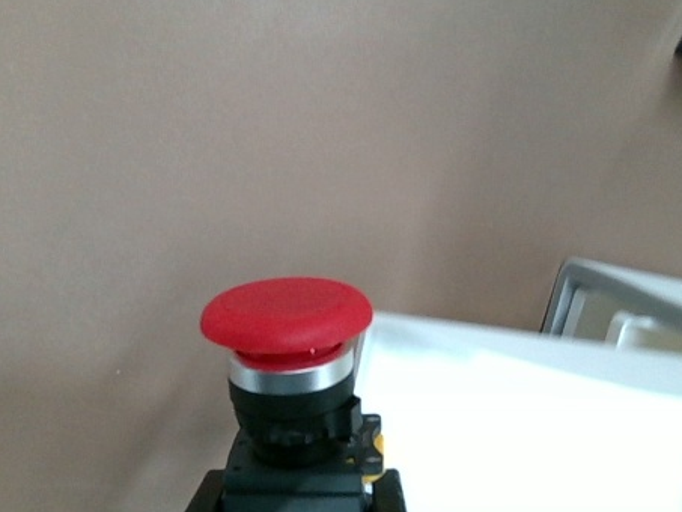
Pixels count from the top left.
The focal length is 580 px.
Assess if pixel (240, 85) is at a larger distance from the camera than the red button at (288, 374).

yes

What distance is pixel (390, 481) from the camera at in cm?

14.5 cm

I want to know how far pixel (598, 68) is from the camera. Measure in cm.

35.4 cm

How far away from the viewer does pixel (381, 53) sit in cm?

34.1 cm

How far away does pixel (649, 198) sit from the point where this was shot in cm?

37.6 cm

